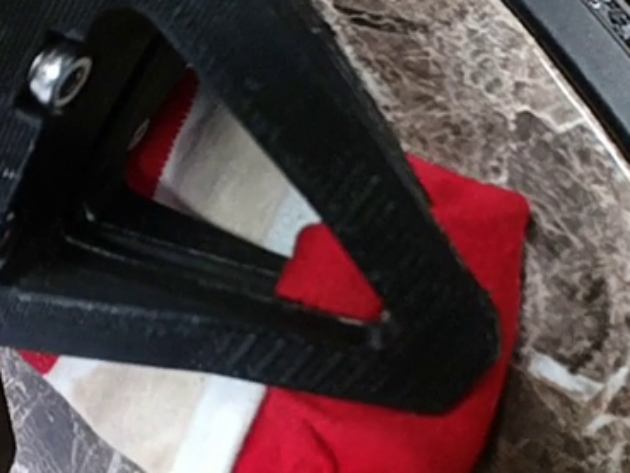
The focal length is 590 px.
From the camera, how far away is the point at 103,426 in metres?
0.116

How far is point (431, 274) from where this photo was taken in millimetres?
67

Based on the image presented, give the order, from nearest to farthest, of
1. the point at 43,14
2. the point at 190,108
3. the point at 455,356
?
the point at 43,14, the point at 455,356, the point at 190,108

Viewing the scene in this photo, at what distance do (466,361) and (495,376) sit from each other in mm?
11

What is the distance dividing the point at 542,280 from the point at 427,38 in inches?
1.80

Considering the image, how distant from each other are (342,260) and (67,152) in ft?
0.119

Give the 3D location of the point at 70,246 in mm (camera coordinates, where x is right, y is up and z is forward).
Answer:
(-32, -1, 73)

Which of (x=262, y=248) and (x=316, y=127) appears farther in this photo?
(x=262, y=248)

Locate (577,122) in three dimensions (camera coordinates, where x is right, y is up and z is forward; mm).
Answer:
(40, 17, 82)

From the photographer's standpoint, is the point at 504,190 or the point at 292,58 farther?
the point at 504,190

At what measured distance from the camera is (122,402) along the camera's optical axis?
4.43 inches

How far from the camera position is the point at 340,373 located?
7.3 centimetres

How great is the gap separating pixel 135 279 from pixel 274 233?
0.028 metres

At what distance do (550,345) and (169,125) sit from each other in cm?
7.2

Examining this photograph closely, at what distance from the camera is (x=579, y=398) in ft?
0.262

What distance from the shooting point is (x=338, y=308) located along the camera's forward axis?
0.075 metres

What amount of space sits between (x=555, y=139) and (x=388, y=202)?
38 millimetres

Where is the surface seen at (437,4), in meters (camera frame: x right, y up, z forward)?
(0.022, 0.041, 0.096)

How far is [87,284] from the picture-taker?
0.066 metres

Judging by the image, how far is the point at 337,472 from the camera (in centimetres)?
8.4

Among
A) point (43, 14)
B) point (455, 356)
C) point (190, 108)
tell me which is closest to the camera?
point (43, 14)

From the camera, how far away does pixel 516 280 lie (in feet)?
0.273

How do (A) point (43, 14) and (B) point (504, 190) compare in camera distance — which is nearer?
(A) point (43, 14)
